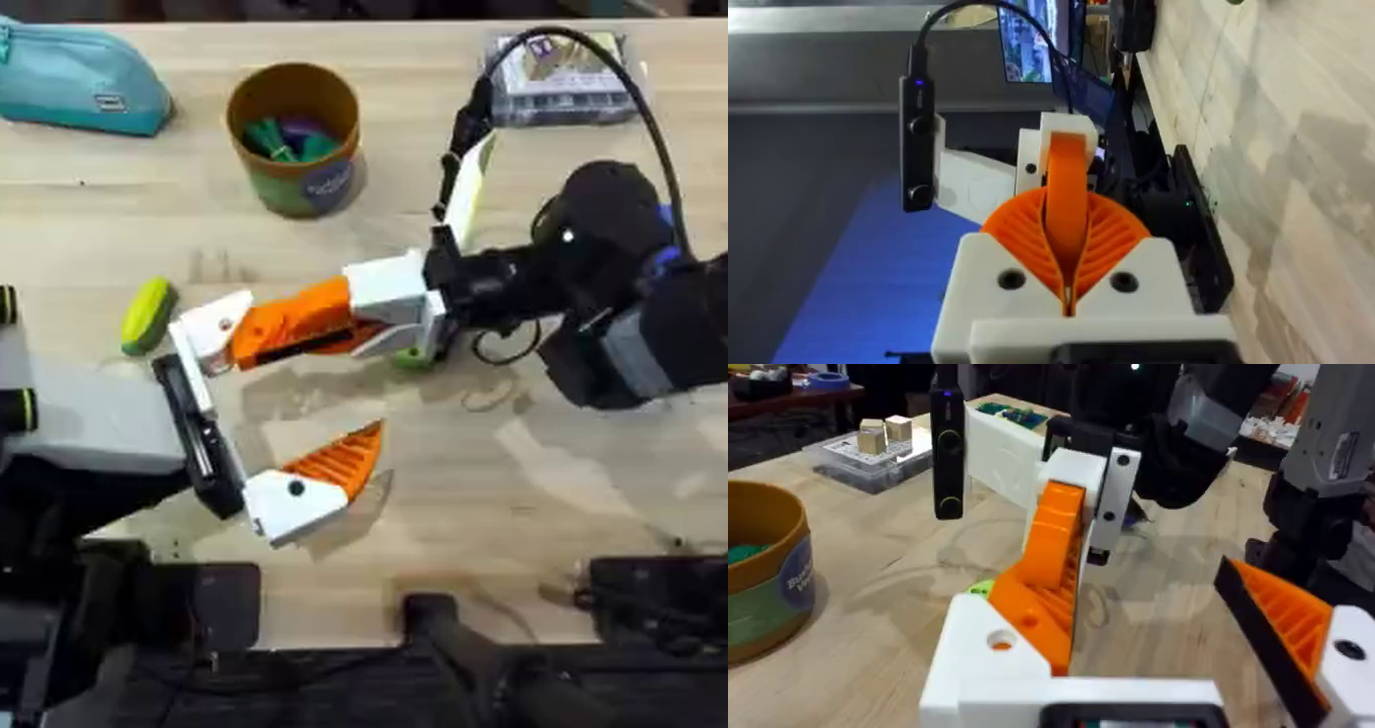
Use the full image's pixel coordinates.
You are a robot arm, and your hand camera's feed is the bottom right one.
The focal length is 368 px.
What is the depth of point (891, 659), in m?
0.310
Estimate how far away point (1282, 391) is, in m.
1.628
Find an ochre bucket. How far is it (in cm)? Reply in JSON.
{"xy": [764, 576], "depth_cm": 26.0}
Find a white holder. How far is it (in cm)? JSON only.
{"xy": [985, 657], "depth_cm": 10.0}
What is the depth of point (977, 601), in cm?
12.1
